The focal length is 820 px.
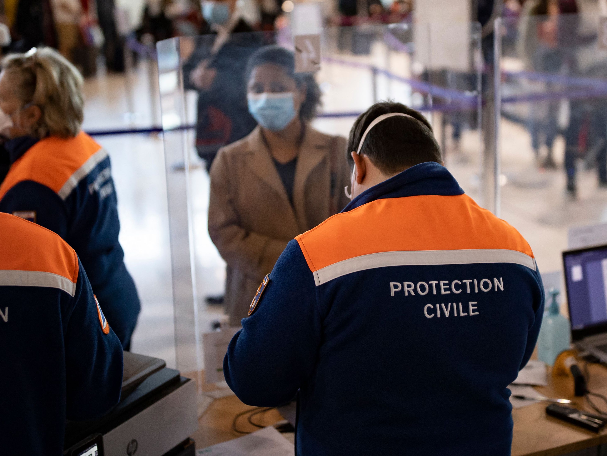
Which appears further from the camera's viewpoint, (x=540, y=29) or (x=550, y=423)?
(x=540, y=29)

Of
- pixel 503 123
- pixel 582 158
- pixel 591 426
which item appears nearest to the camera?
pixel 591 426

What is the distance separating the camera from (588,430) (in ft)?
6.89

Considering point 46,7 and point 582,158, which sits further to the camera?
point 46,7

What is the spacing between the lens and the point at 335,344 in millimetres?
1404

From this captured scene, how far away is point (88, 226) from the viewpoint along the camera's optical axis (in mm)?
2452

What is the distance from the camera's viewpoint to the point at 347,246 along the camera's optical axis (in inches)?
54.6

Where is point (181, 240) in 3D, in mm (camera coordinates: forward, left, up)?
(2611, 384, -38)

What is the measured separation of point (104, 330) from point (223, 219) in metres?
1.09

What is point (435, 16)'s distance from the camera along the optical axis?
6.24 metres

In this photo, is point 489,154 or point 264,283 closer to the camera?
point 264,283

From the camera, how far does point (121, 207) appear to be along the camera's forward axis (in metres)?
6.34

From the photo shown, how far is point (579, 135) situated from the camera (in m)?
5.73

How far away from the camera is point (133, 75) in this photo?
13441 millimetres

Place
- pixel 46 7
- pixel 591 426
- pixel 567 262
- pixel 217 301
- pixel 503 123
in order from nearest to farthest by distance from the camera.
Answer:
pixel 591 426 < pixel 567 262 < pixel 217 301 < pixel 503 123 < pixel 46 7

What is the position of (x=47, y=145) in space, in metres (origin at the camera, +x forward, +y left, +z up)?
(2.42, 0.75, 0.24)

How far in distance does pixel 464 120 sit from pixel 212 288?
9.73 ft

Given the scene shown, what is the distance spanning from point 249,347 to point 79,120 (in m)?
1.32

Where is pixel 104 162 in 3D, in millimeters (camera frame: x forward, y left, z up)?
(2576, 622, 205)

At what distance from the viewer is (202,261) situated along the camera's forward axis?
2.95 metres

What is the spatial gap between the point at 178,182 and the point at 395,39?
3.99 feet

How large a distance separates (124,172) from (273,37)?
15.9 feet

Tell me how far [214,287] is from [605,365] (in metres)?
2.37
